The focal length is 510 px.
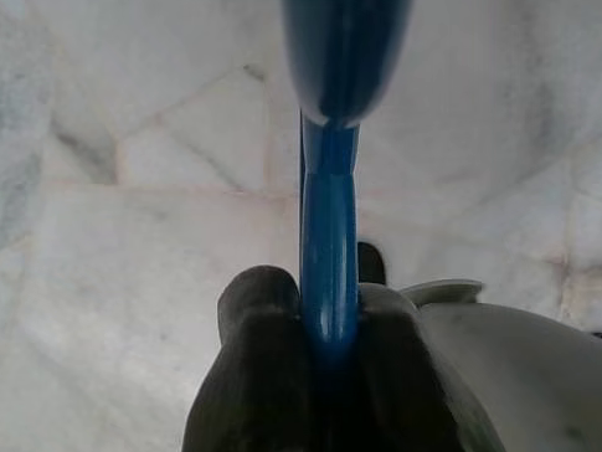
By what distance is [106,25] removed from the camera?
672 mm

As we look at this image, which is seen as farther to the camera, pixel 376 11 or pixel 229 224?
pixel 229 224

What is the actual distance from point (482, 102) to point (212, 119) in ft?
1.13

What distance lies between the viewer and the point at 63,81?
67.2 cm

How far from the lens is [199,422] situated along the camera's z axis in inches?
2.52

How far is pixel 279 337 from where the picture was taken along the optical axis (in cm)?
7.1

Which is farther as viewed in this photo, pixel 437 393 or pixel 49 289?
pixel 49 289

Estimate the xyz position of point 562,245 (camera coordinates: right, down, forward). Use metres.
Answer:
(0.332, 0.025, 0.661)

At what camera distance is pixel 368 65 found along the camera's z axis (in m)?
0.07

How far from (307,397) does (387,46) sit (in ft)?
0.16

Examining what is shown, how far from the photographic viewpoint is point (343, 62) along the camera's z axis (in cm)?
6.9

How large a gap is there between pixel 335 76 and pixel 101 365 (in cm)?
69.6

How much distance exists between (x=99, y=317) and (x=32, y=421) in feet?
0.58

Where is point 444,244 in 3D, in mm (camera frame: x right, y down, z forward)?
(184, 24, 661)

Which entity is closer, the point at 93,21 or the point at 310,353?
the point at 310,353

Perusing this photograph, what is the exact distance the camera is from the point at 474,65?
25.76 inches

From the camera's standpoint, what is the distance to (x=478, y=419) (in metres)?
0.06
